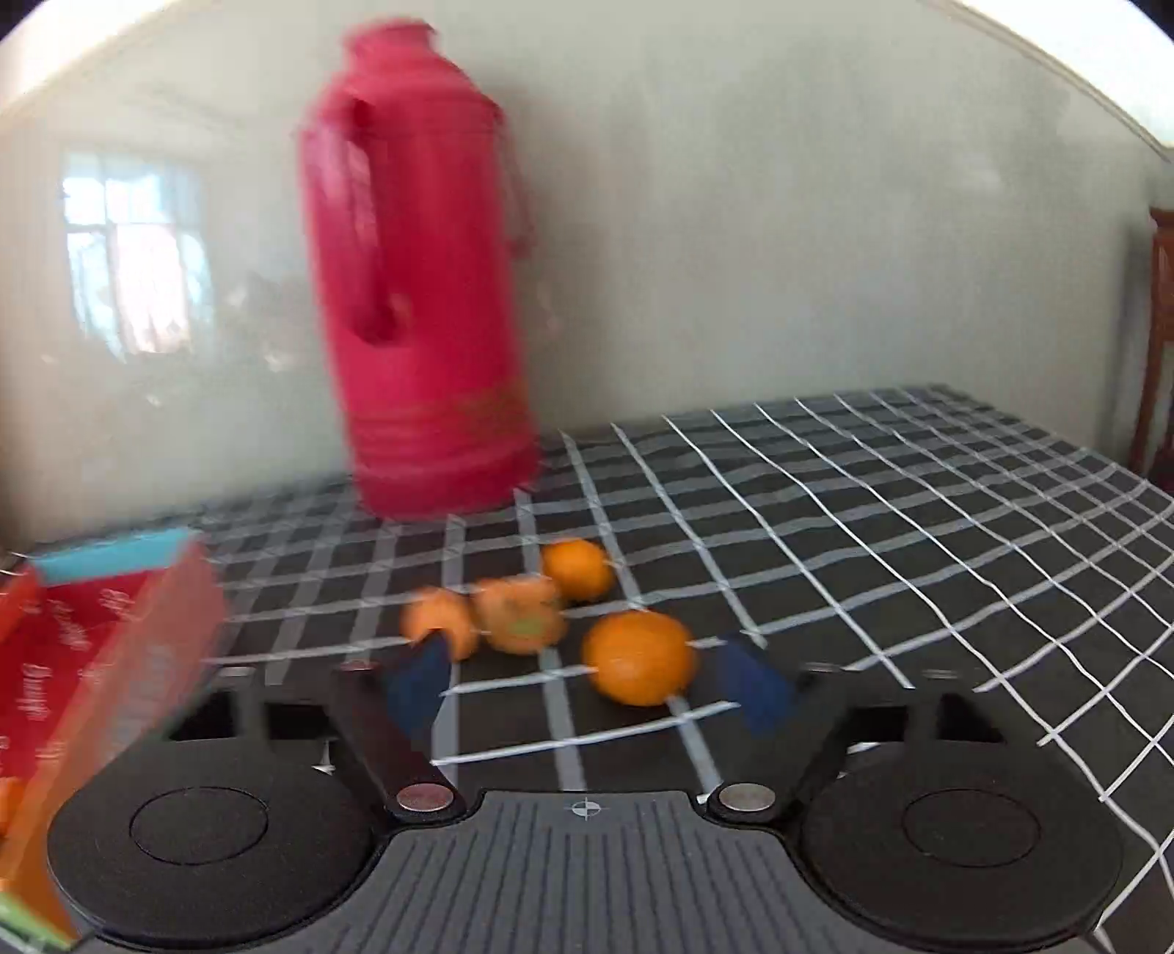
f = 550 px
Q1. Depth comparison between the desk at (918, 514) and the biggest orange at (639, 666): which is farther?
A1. The desk.

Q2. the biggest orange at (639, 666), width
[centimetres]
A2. 4.4 cm.

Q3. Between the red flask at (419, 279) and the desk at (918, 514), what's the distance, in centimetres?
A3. 34.6 cm.

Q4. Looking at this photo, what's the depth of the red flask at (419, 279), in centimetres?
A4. 30.1 cm.

